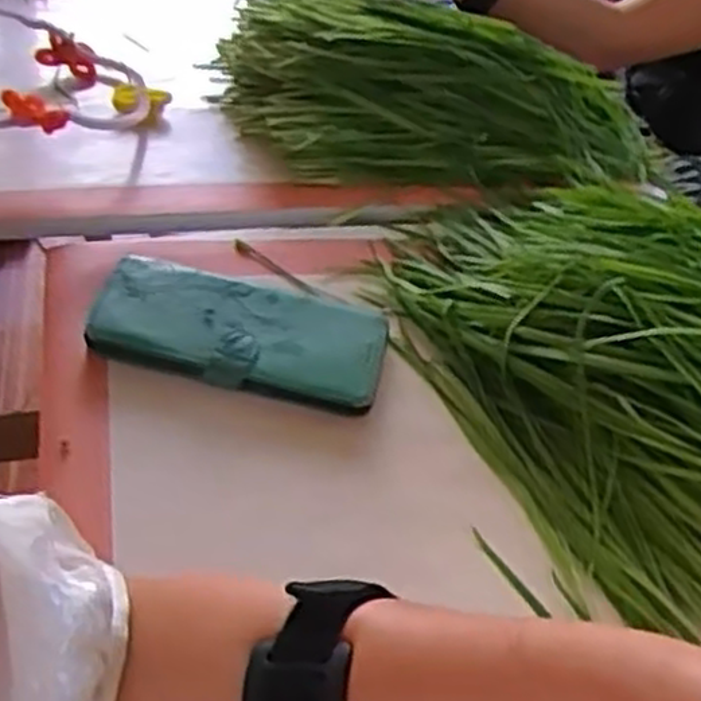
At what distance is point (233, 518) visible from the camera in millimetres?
522

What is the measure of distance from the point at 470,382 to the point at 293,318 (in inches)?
4.26

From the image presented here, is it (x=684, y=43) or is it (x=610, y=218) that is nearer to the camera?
(x=610, y=218)

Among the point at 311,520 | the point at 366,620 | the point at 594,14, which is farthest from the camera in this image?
the point at 594,14

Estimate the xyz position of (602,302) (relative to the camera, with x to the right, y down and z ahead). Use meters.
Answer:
(0.137, -0.026, 0.542)

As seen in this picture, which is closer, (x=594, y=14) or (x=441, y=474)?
(x=441, y=474)

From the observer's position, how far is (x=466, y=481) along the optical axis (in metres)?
0.516

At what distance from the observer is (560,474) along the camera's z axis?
0.527m

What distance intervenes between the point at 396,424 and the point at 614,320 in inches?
5.09

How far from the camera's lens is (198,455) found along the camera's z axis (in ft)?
1.745

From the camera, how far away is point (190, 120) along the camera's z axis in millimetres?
727

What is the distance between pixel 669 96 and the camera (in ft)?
3.749

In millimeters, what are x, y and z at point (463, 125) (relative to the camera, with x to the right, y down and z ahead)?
(83, -165, 723)

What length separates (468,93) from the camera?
0.729 metres

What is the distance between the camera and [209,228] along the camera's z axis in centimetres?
64.3

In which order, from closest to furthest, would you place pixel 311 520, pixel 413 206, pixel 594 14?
pixel 311 520, pixel 413 206, pixel 594 14

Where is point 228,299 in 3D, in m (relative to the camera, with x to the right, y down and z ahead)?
(-0.070, -0.029, 0.564)

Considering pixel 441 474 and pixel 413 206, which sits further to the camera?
pixel 413 206

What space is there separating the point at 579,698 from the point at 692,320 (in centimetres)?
30.4

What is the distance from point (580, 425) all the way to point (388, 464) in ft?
0.337

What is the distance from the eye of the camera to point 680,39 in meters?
0.966

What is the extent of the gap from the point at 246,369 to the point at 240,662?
226 millimetres
